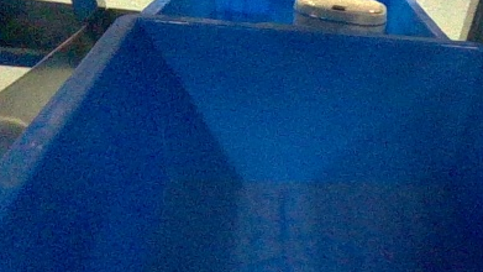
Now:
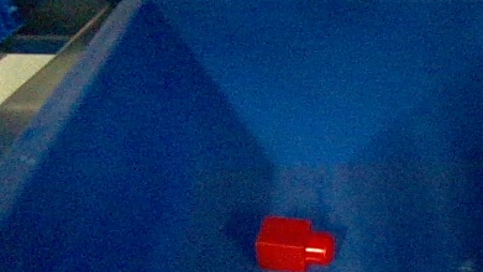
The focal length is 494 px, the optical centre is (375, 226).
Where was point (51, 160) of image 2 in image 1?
[55, 149]
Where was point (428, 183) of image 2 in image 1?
[380, 203]
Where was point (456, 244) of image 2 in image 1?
[402, 255]
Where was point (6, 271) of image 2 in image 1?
[17, 234]
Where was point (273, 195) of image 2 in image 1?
[238, 206]
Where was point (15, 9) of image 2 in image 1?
out of view
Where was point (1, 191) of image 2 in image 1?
[15, 169]
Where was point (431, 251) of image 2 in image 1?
[380, 261]
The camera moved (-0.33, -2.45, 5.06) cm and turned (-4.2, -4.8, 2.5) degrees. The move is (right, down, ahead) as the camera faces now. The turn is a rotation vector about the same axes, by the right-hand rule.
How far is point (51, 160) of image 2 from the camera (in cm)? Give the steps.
Same point in image 1: (55, 149)
Lens distortion: small
With the camera's turn undone = (55, 149) rotated by (4.2, 4.8, -2.5) degrees = (104, 129)
Shift in x = 104 - 51 = 53 px
Pixels from centre = 104 - 375 = -271 px
Depth = (focal length * move right - pixels from centre * move ahead) / shift = (494 * (-0.33) - (-271) * 5.06) / 53 = (-163.02 - (-1371.26)) / 53 = 1208.24 / 53 = 22.8 cm
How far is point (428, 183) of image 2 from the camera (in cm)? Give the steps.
Same point in image 1: (380, 203)
Lens distortion: small
With the camera's turn undone = (380, 203) rotated by (4.2, 4.8, -2.5) degrees = (420, 165)
Shift in y = 165 - 183 = -18 px
Pixels from centre = 165 - 226 = -61 px
Depth = (focal length * move down - pixels from centre * move ahead) / shift = (494 * (-2.45) - (-61) * 5.06) / (-18) = (-1210.3 - (-308.66)) / (-18) = -901.64 / (-18) = 50.1 cm
